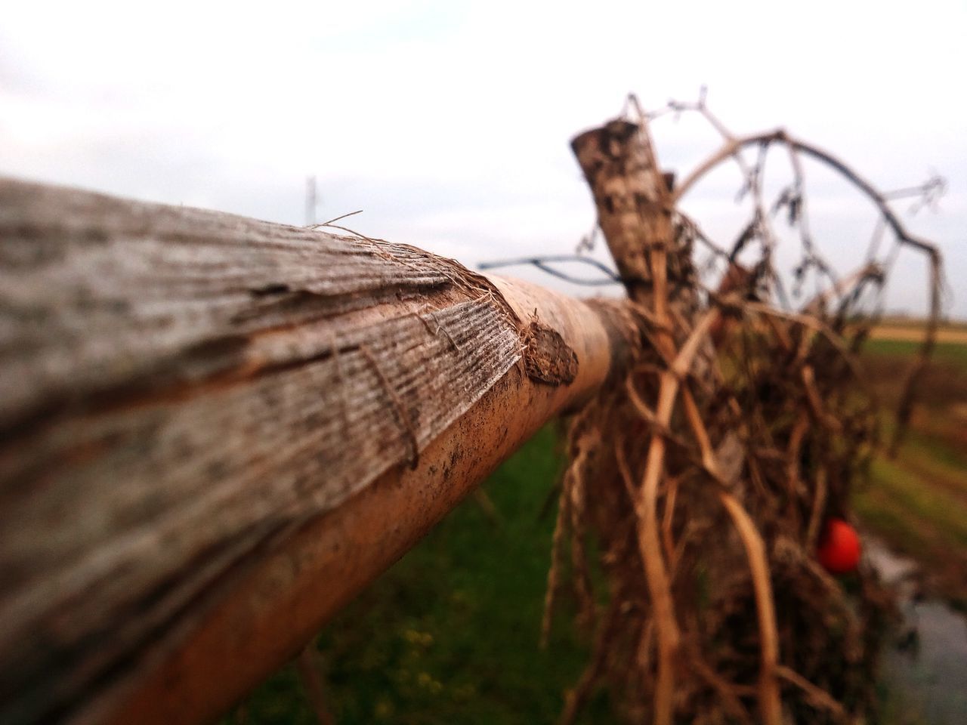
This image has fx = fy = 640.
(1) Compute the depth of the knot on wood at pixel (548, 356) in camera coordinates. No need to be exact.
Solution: about 175 mm
